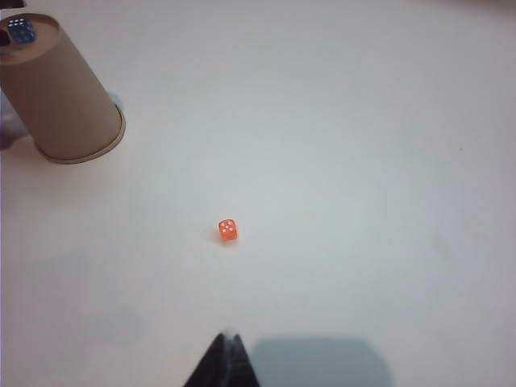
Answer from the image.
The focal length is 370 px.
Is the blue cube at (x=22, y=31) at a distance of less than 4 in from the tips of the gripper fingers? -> no
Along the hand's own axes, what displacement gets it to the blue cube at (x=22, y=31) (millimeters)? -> 152 mm to the left / 47 mm up / 193 mm forward
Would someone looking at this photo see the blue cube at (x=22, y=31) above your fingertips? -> yes
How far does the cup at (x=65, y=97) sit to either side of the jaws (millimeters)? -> 135 mm to the left
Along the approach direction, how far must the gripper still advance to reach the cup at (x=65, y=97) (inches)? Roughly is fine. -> roughly 8 in
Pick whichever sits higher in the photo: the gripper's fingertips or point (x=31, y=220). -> point (x=31, y=220)
